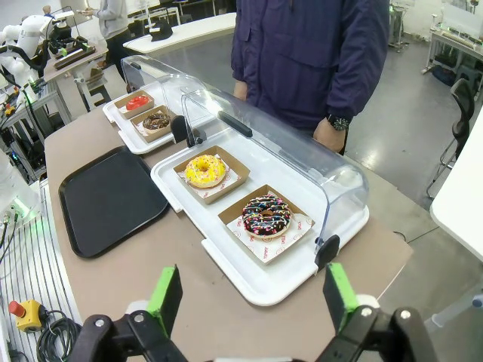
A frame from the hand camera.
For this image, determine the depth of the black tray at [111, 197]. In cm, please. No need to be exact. 64
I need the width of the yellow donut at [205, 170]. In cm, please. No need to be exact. 9
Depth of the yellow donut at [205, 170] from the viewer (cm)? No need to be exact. 64
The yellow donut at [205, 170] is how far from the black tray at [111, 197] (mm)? 258
